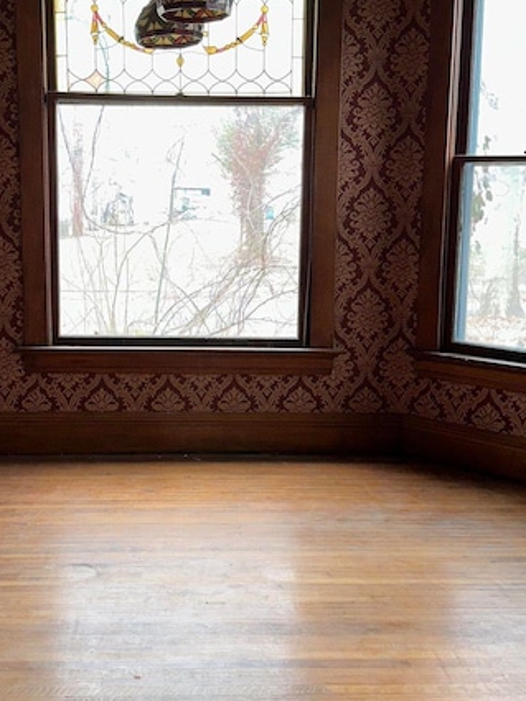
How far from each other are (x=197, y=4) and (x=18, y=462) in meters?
2.87

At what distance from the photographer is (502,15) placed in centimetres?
444

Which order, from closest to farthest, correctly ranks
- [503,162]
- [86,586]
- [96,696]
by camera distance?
[96,696] → [86,586] → [503,162]

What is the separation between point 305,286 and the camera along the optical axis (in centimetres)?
486

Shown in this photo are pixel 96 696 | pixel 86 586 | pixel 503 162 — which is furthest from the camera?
pixel 503 162

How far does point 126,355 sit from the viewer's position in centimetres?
480

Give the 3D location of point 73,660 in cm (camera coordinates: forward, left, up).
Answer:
(281, 58, -95)

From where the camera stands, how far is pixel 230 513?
161 inches

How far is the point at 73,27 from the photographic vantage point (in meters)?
4.56

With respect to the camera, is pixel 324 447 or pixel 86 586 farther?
pixel 324 447

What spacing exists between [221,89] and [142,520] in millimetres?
2188

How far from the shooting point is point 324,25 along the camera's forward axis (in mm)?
4593

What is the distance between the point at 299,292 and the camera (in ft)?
16.0

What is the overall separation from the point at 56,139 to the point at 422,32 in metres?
1.94

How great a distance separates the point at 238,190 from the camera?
4.77 meters

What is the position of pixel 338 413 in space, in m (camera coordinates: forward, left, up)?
(5.00, -0.40, -0.33)

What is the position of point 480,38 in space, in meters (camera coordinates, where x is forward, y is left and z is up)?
(4.52, -1.06, 1.53)

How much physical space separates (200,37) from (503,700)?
7.33 feet

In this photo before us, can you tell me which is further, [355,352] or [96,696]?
[355,352]

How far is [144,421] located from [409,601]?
204cm

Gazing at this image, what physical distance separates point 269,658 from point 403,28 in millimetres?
3206

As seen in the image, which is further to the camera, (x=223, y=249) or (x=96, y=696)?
(x=223, y=249)

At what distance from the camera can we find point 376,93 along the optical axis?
4.70m
